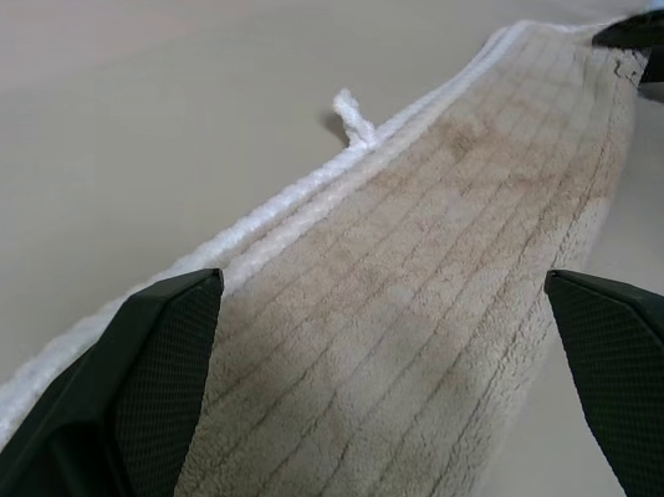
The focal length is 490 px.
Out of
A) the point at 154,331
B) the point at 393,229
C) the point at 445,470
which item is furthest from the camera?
the point at 393,229

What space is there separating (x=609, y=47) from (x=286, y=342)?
1.058ft

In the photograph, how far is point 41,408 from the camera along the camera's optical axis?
6.1 centimetres

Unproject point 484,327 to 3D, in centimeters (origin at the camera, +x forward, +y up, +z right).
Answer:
(15.8, -2.5, 4.9)

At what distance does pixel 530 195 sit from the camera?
0.213m

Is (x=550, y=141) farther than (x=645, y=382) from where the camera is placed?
Yes

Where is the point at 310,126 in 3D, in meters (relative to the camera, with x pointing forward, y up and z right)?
(0.232, 0.058, -0.010)

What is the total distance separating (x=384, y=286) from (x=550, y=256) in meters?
0.070

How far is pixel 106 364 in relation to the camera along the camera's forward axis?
6.4 centimetres

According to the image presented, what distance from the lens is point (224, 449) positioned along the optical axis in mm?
119

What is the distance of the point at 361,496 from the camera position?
0.389 feet

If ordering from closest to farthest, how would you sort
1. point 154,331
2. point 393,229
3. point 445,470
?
point 154,331 < point 445,470 < point 393,229

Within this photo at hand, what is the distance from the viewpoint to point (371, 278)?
0.165 metres

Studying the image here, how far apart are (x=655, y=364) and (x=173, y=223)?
0.150 metres

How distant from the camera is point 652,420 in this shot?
70mm

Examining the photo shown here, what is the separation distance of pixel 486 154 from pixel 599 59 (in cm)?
16.5

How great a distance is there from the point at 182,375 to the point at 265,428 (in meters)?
0.053

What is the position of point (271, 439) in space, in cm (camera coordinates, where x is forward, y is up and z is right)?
(12.3, -4.8, -1.5)

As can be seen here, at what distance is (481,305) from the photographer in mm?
164

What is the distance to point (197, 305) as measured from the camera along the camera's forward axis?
87 mm

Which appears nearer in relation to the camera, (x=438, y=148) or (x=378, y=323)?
(x=378, y=323)

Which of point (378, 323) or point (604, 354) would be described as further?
point (378, 323)

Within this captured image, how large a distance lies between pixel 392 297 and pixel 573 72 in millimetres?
240
